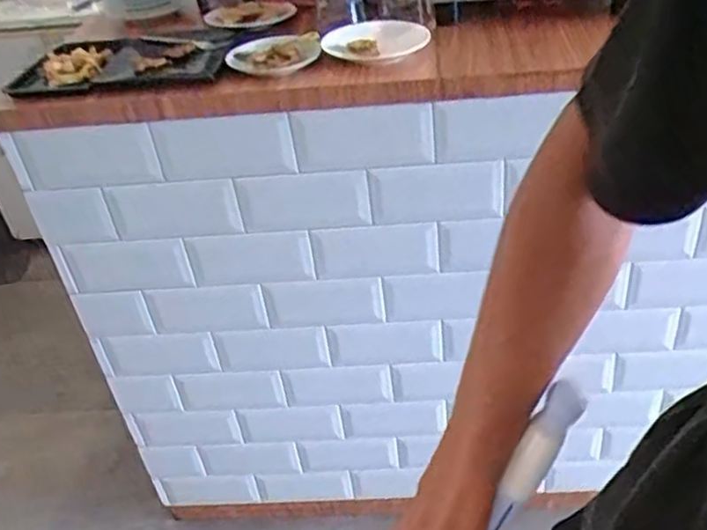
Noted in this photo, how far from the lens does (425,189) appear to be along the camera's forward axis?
1037 millimetres

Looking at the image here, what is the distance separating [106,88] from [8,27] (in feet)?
5.290

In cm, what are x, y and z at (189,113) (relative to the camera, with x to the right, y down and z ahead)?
(-23.1, -21.5, 100.7)

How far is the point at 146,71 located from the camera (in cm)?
103.0

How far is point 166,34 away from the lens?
3.816 ft

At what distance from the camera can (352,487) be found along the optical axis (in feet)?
4.833

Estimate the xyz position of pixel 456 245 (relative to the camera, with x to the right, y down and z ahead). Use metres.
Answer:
(0.159, -0.031, 1.077)

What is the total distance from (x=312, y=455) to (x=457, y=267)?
0.549m

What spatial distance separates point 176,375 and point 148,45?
581 millimetres

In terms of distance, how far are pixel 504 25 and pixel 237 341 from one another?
686 millimetres

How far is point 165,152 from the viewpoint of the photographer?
1.027 meters

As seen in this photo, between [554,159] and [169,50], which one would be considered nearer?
[554,159]

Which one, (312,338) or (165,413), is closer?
(312,338)

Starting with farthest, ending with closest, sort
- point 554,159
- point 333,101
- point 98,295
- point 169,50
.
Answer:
1. point 98,295
2. point 169,50
3. point 333,101
4. point 554,159

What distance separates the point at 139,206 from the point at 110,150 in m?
0.100

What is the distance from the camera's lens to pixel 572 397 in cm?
43.1

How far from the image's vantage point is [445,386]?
129.0 centimetres

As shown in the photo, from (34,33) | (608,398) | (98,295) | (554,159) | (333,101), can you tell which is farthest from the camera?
(34,33)

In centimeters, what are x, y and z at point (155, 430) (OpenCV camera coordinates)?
(-38.8, 32.6, 140.0)

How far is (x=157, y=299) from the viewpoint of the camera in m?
1.211

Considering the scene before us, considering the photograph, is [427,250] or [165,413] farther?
[165,413]

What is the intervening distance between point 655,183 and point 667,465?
0.638ft

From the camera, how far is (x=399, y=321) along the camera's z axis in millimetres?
1200
